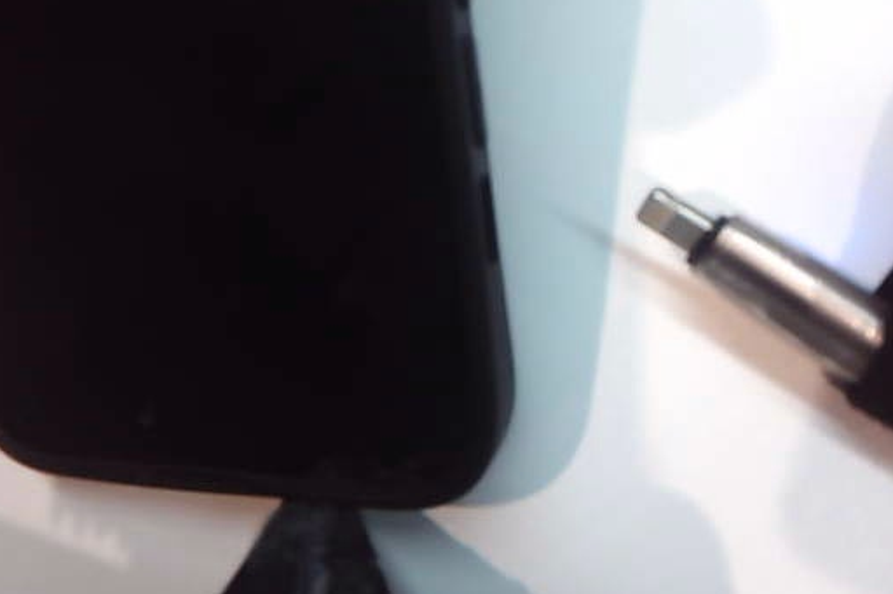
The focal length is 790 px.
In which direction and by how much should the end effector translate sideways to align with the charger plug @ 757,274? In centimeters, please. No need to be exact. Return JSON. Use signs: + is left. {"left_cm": -5}
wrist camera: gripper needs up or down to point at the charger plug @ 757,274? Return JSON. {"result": "up"}
